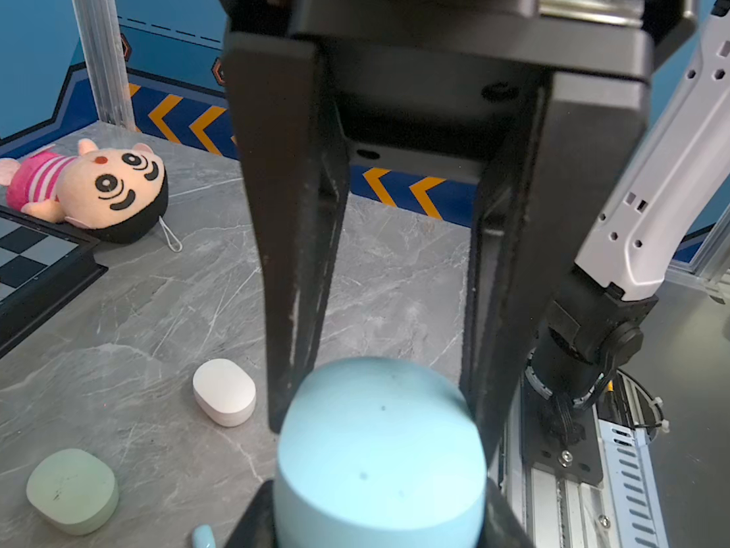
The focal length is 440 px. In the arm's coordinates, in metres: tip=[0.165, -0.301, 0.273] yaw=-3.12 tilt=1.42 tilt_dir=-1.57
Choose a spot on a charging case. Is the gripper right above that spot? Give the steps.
Charging case: at (376, 506)
Going straight down, the gripper lands at: (372, 506)
Offset right in the picture ≈ -0.003 m
Offset up in the picture ≈ -0.011 m
Picture right, in the arm's axes = (cos(yaw), sin(yaw)) = (cos(-3.12), sin(-3.12)) = (-1.000, -0.022)
Picture up, in the arm's axes = (-sin(yaw), cos(yaw)) = (0.022, -1.000)
Move = offset right × picture right + offset up × picture up = -0.003 × (-1.000, -0.022) + (-0.011) × (0.022, -1.000) = (0.003, 0.011) m
Target = tip + move = (0.165, -0.301) + (0.003, 0.011) = (0.168, -0.290) m
Length of the move = √(0.003² + 0.011²) = 0.011 m
Lined up (within 0.02 m)? 0.011 < 0.02, so yes
